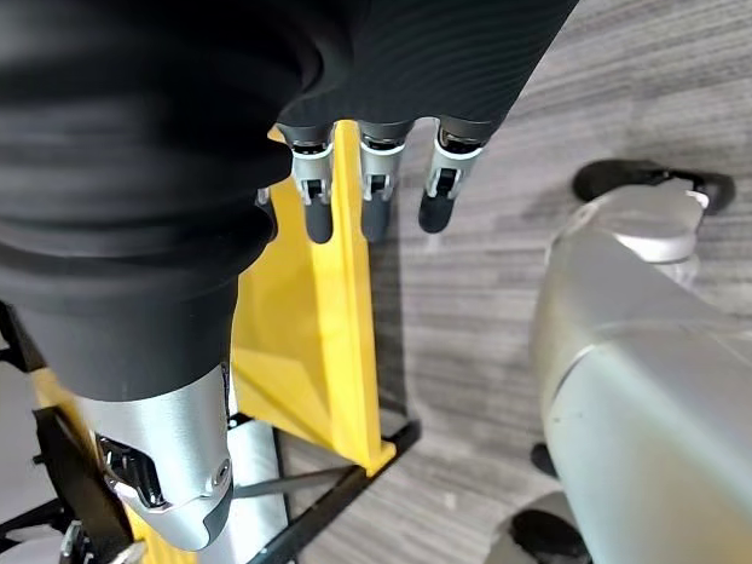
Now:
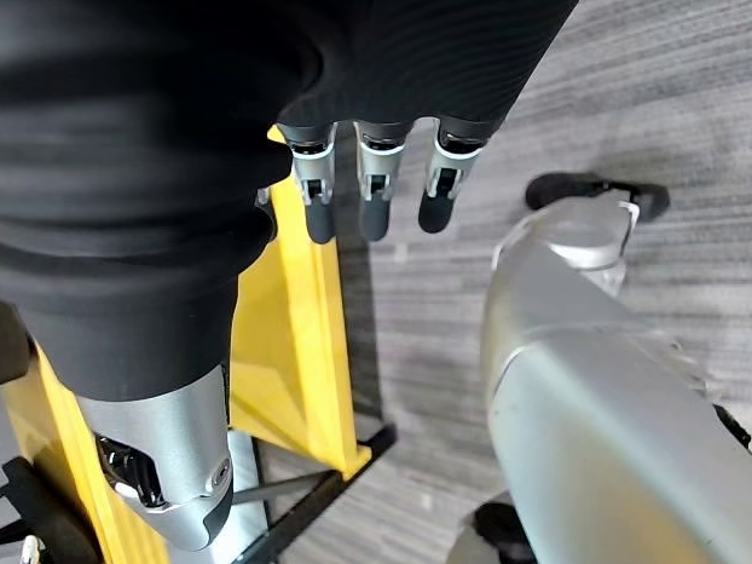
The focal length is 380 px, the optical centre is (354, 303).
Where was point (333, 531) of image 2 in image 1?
[353, 525]
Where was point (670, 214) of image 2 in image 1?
[735, 207]
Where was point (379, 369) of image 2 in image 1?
[404, 364]
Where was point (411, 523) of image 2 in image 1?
[433, 521]
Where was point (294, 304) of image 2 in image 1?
[321, 295]
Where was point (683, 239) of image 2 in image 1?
[749, 235]
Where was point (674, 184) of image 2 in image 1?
[740, 174]
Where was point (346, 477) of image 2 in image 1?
[369, 473]
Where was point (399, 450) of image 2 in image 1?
[423, 447]
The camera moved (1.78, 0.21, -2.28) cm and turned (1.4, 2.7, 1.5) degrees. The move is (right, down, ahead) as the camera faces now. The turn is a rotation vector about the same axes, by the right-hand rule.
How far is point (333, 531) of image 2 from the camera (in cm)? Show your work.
In image 1: (353, 525)
Lens distortion: small
With the camera's turn undone = (353, 525) rotated by (-1.4, -2.7, -1.5) degrees = (341, 538)
Disparity in x = 341 - 333 = 8 px, too small to triangulate
Estimated depth ≈ 96.6 cm
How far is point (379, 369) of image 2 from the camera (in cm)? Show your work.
In image 1: (404, 364)
Lens distortion: small
With the camera's turn undone = (404, 364) rotated by (-1.4, -2.7, -1.5) degrees = (388, 372)
Disparity in x = 388 - 379 = 9 px, too small to triangulate
Estimated depth ≈ 77.6 cm
